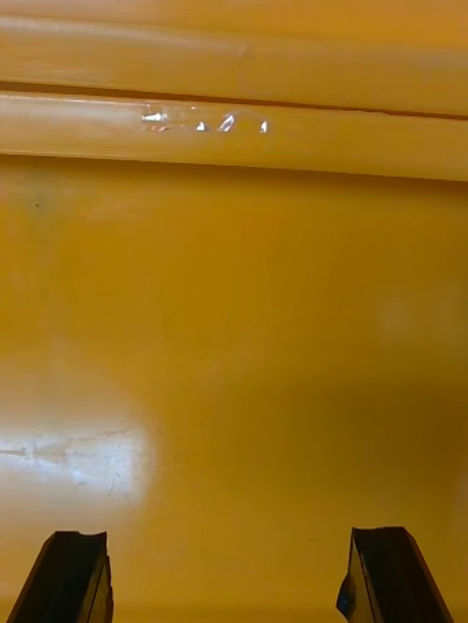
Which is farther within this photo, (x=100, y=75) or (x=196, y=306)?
(x=196, y=306)

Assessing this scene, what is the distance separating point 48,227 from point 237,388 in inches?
3.99

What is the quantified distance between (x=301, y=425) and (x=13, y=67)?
178 mm

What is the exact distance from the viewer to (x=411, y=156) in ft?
0.45

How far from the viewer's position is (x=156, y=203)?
0.20 m

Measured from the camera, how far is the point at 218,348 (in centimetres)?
22.6

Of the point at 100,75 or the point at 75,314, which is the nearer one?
the point at 100,75

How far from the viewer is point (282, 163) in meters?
0.14

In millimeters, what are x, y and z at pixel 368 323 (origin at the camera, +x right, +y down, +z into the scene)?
(56, 5, 223)

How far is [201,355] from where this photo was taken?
0.23 meters

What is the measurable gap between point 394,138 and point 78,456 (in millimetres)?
191

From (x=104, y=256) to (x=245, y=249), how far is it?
5.5 centimetres

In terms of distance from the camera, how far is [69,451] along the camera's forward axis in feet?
0.80

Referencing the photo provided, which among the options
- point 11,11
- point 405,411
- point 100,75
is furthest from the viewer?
point 405,411

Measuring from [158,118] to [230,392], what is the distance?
0.433 ft

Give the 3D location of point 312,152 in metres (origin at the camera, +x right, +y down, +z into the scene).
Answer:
(0.020, -0.040, 0.136)

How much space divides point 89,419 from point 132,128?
14.5cm

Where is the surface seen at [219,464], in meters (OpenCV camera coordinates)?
(-0.007, 0.070, 0.248)

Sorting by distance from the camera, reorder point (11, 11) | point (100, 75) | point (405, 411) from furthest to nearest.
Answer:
1. point (405, 411)
2. point (11, 11)
3. point (100, 75)

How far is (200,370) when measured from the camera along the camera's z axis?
230 millimetres

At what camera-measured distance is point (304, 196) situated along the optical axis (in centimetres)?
20.3

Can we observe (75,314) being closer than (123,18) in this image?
No

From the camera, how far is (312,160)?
0.14 metres
